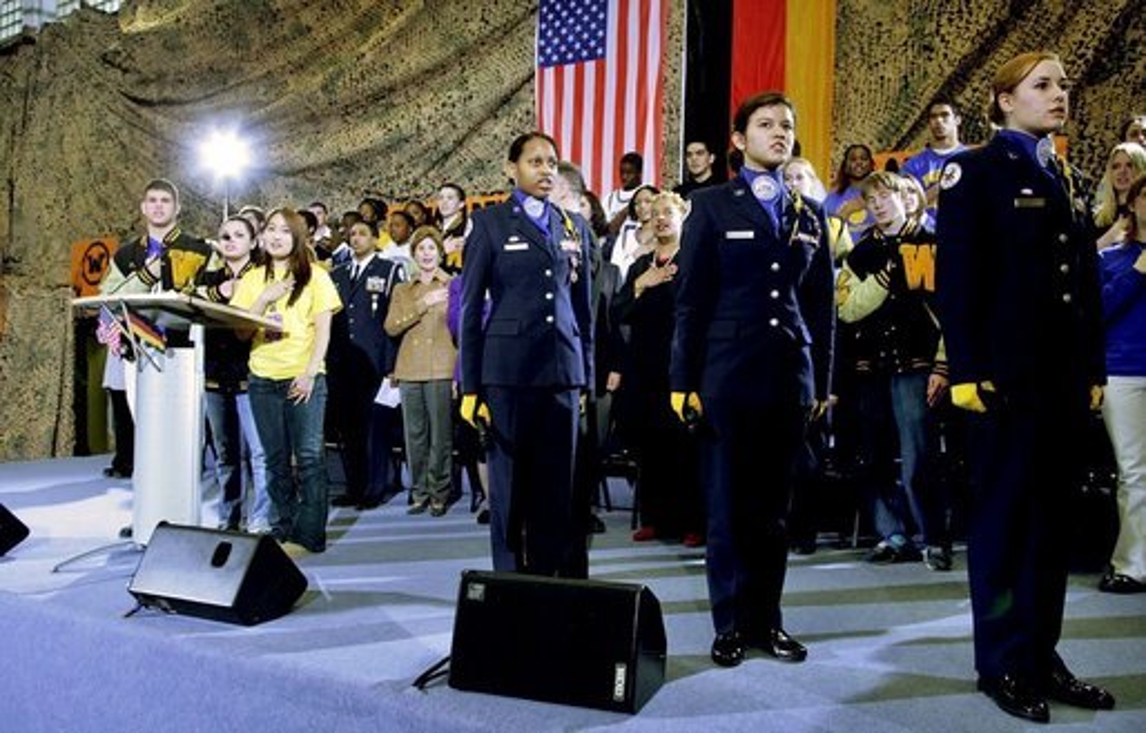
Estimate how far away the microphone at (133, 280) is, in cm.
548.8
